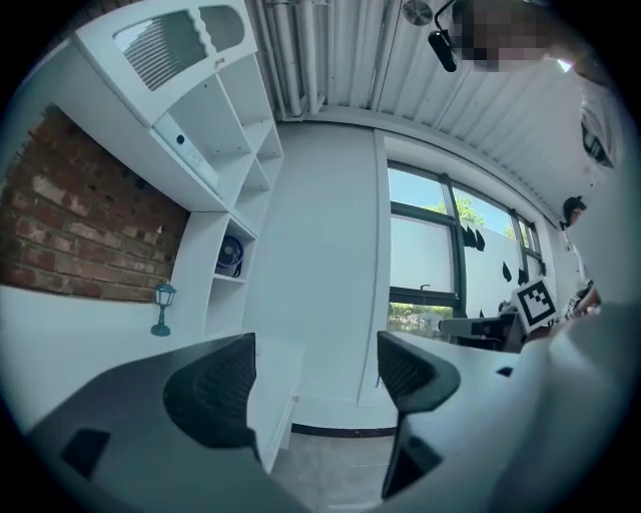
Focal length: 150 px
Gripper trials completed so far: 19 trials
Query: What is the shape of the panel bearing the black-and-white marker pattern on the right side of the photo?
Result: The panel bearing the marker pattern is square.
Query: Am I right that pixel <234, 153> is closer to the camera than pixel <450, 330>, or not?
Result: no
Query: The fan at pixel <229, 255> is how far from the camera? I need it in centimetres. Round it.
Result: 62 centimeters
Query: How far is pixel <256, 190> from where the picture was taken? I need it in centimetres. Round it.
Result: 88 centimeters
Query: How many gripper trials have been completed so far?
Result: 19 trials
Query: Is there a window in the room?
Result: Yes, there is.
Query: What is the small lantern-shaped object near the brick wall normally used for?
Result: A lantern is normally used for holding a light or serving as decoration.
